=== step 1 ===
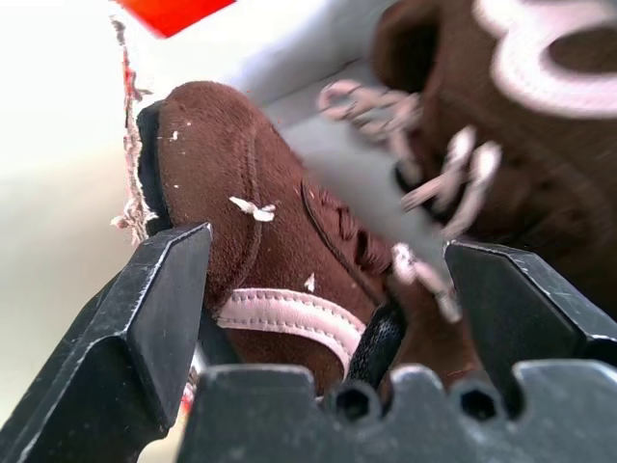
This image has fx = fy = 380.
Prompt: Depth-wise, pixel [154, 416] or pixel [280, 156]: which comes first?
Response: Pixel [154, 416].

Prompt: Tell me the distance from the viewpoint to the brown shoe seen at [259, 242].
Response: 10.8cm.

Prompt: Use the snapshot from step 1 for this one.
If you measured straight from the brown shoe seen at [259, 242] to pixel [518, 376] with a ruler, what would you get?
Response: 7.1cm.

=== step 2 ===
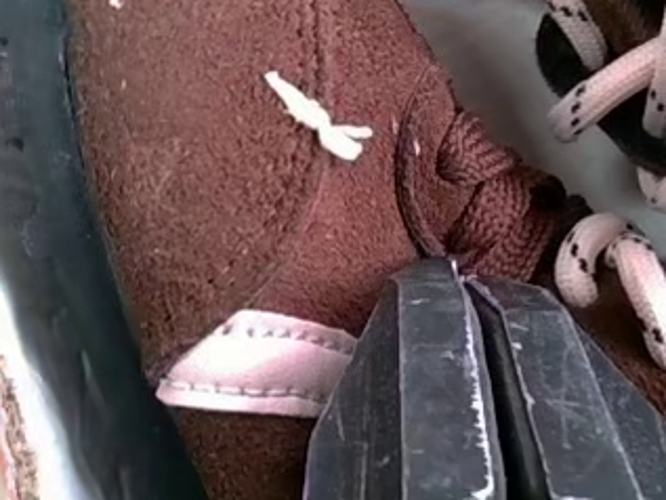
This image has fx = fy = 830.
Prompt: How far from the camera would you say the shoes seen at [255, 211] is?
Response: 9.2cm.

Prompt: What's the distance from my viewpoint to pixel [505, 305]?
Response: 8.7cm.

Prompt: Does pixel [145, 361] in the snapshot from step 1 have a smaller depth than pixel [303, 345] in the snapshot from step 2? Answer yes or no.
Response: Yes.

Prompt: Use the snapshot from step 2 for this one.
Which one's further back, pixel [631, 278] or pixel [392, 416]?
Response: Pixel [631, 278].

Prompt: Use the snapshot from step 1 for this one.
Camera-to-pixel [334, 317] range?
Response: 10.0cm.

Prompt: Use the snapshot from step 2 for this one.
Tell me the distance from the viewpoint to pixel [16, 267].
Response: 8.9cm.

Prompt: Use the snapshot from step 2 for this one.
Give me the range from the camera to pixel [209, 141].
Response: 9.4cm.

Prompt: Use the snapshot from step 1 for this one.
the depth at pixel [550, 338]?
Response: 6.5cm.

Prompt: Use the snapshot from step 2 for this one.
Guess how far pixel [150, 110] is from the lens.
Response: 9.4cm.

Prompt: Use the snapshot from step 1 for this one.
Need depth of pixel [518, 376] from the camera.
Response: 5.4cm.

